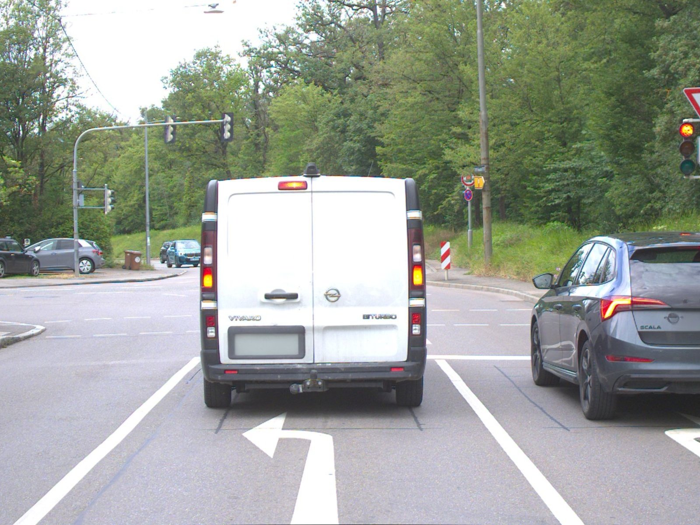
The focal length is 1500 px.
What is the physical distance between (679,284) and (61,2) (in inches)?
2574

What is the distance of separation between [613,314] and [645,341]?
41 cm

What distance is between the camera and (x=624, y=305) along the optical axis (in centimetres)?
1108

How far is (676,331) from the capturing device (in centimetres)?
1090

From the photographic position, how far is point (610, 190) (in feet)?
155

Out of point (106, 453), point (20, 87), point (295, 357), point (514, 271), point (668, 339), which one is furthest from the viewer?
point (20, 87)

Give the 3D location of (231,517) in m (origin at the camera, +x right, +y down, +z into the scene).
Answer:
(-0.63, 1.34, 7.93)

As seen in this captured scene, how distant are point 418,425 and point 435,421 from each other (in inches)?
6.8

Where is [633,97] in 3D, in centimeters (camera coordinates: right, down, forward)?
(753, -436, 3987)

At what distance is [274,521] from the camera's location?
7.77m

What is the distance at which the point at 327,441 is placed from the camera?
10750mm

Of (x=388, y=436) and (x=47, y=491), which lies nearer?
(x=47, y=491)

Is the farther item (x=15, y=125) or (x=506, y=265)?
(x=15, y=125)

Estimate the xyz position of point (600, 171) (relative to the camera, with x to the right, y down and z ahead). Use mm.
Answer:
(7945, -2863, 47643)

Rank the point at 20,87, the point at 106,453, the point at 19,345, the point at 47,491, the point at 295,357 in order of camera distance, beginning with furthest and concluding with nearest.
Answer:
the point at 20,87 > the point at 19,345 > the point at 295,357 > the point at 106,453 > the point at 47,491

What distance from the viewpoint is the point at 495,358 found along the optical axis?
58.4ft

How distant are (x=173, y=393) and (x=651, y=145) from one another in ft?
90.8

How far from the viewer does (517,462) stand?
976 centimetres

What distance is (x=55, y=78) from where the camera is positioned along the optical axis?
7257 centimetres

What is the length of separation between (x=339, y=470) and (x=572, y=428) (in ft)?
8.60

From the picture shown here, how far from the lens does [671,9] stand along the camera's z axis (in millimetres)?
39590

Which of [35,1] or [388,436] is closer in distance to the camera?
[388,436]

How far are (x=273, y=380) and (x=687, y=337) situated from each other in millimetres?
3206
